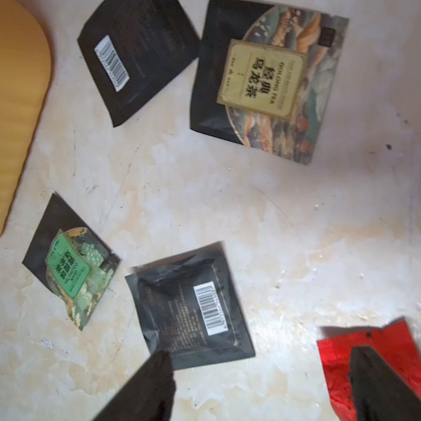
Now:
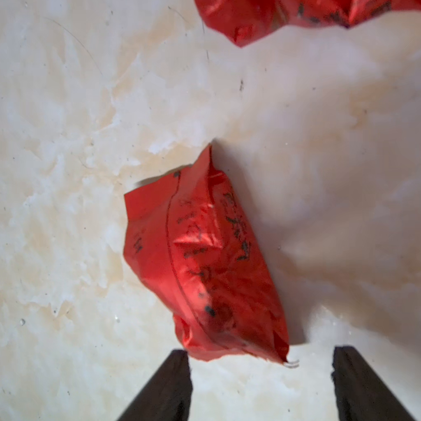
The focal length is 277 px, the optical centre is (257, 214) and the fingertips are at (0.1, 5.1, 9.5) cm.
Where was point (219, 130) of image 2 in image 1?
[410, 311]
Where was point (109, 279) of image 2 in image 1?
[270, 391]
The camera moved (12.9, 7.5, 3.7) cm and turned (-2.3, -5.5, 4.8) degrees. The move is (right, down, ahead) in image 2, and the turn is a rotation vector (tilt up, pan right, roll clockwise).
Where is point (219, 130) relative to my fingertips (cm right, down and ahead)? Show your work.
Match in image 1: (410, 311)
Lens distortion: small
Corrected for the turn = (410, 311) rotated by (2.3, 5.5, -4.8) degrees = (452, 289)
Shift in x = 452 - 219 = 233 px
Pixels from centre = 452 - 257 = 195 px
Depth = (focal length * move right - pixels from centre * move ahead) / shift = (277 * 12.9 - 195 * 3.7) / 233 = (3573.3 - 721.5) / 233 = 2851.8 / 233 = 12.2 cm
Right of the camera: about -1.7 cm
Down from the camera: about -3.4 cm
From the fingertips = (right, down, depth) - fingertips = (-1.7, -3.4, 12.2) - (0.1, 5.1, 9.5) = (-1.8, -8.5, 2.7) cm
If I closed now, would that point be between the fingertips? no
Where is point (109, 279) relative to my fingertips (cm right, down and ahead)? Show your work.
Match in image 1: (270, 391)
Lens distortion: small
Corrected for the turn = (270, 391) rotated by (2.3, 5.5, -4.8) degrees = (310, 375)
Shift in x = 310 - 109 = 201 px
Pixels from centre = 310 - 257 = 53 px
Depth = (focal length * move right - pixels from centre * move ahead) / shift = (277 * 12.9 - 53 * 3.7) / 201 = (3573.3 - 196.1) / 201 = 3377.2 / 201 = 16.8 cm
Right of the camera: about -9.0 cm
Down from the camera: about 3.7 cm
From the fingertips = (right, down, depth) - fingertips = (-9.0, 3.7, 16.8) - (0.1, 5.1, 9.5) = (-9.1, -1.4, 7.3) cm
If I closed now, would that point be between the fingertips? no
